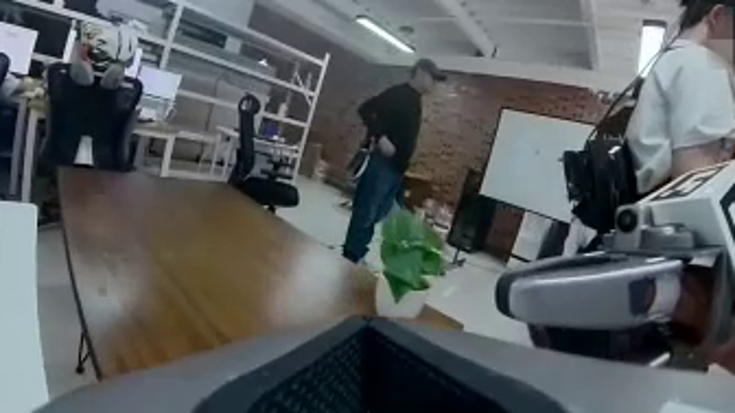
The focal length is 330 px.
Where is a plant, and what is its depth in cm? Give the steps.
Pixel: (412, 252)
Opposite edges: (381, 254), (440, 254)
Apparent size = 440 − 381 = 59 px
Real size ≈ 9.8 cm
Distance = focal length × real size / apparent size = 330 × 9.8 / 59 = 54.8 cm
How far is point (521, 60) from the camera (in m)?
4.36
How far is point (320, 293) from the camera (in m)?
0.62
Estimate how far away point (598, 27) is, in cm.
299.9
